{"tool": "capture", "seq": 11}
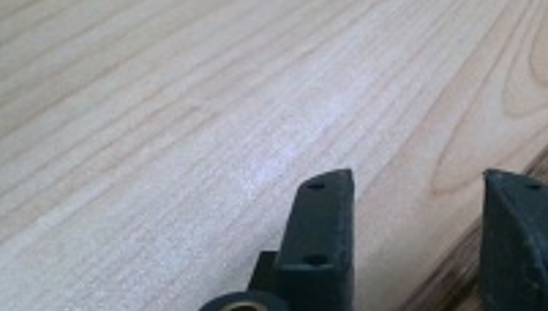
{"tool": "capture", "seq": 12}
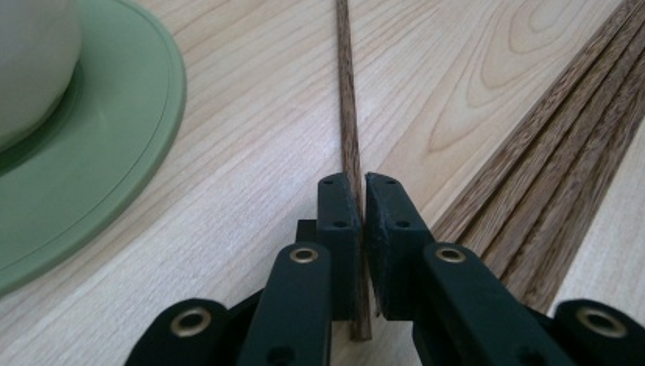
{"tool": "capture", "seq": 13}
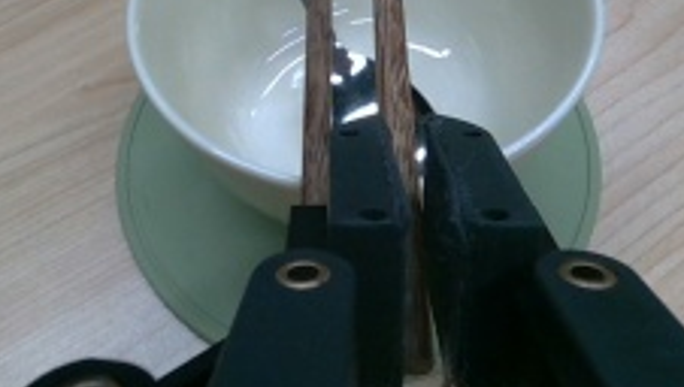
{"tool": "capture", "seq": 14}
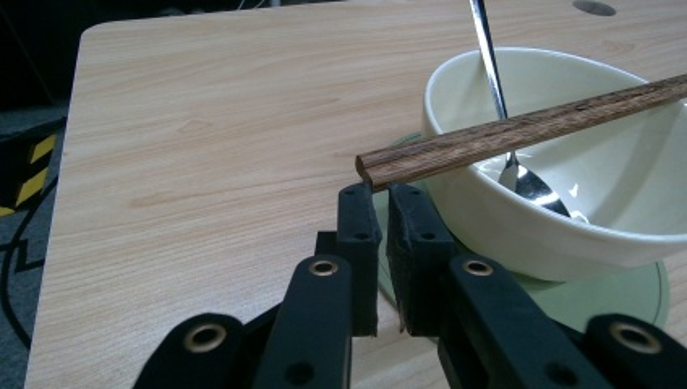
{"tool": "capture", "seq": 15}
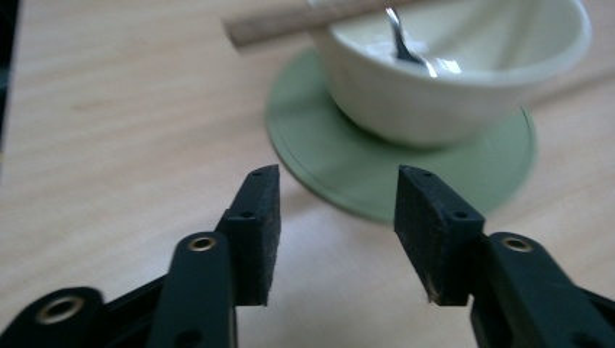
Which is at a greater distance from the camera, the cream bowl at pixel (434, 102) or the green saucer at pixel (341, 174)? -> green saucer
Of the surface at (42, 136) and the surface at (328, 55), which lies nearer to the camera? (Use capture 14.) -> surface at (328, 55)
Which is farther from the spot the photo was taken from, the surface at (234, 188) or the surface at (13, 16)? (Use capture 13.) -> surface at (13, 16)
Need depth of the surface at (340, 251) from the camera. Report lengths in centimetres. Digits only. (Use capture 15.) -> 14.5
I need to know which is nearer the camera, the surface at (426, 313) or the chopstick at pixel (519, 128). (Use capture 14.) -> surface at (426, 313)
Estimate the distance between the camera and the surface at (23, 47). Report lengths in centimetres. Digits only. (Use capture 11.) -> 14.5
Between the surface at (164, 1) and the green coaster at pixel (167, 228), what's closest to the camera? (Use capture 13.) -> surface at (164, 1)
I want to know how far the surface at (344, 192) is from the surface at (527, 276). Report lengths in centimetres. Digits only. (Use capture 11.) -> 3.1
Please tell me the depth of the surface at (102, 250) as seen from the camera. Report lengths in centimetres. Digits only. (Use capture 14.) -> 16.7
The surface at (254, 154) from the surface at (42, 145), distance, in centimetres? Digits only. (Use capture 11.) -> 4.3
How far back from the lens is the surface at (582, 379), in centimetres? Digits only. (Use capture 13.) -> 6.2
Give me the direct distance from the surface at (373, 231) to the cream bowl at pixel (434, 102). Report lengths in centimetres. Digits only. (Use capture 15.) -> 6.5
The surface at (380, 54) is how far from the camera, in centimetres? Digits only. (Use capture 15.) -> 19.7
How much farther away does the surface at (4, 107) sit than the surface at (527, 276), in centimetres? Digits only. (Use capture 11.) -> 6.4
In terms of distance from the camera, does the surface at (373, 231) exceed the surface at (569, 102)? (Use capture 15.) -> no
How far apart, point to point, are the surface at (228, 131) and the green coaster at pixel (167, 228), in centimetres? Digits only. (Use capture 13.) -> 3.6
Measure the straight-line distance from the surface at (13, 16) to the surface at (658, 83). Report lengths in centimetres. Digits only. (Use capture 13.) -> 25.1
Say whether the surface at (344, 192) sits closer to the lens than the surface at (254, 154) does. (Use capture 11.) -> yes
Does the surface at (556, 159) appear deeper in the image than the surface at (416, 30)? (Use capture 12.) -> no
